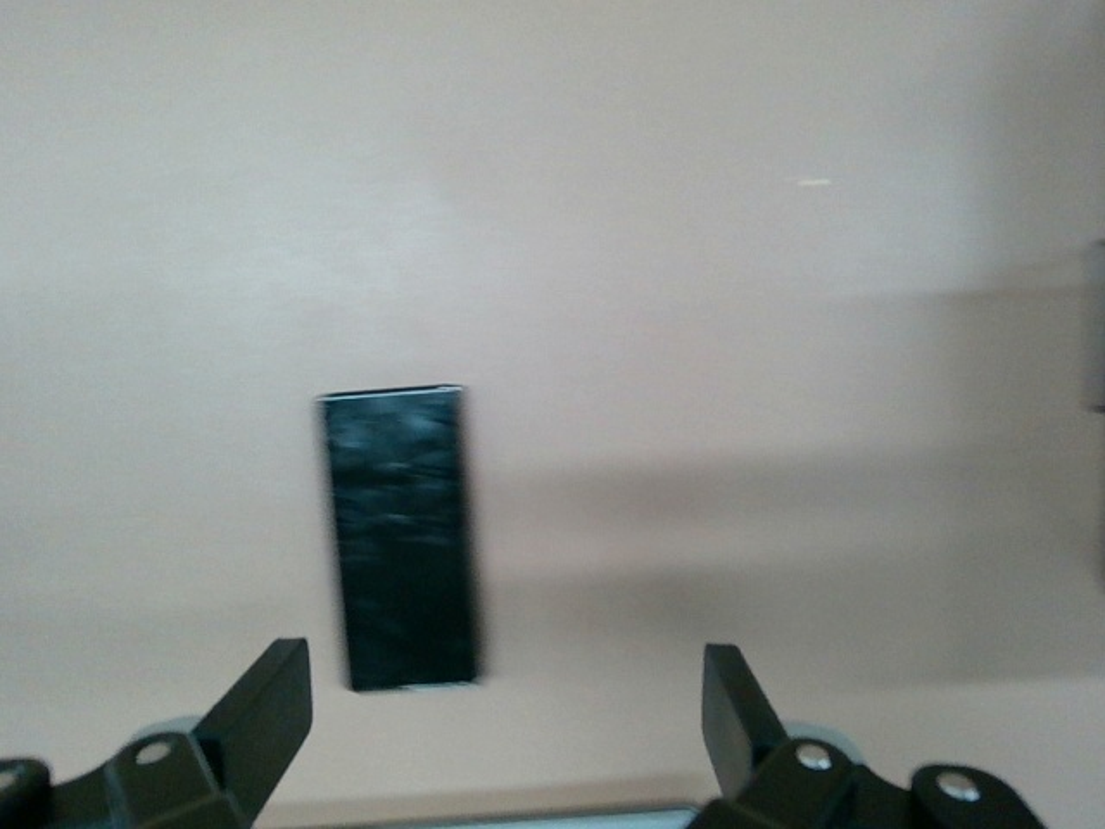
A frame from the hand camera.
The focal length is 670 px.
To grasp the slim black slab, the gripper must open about 69mm.
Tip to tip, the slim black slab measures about 159mm.
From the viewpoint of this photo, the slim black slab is 348mm away.
